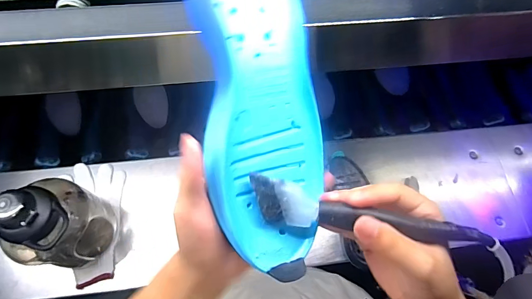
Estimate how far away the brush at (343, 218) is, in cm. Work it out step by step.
Opposite edges: (251, 184), (495, 247)
Physical span parallel to the image plane ≈ 18.2 cm
Span in pixels = √((495 − 251)² + (247 − 184)²) = 252 px
Focal length ≈ 340 px
Depth = focal length × physical span / span in pixels = 340 × 18.2 / 252 = 24.6 cm
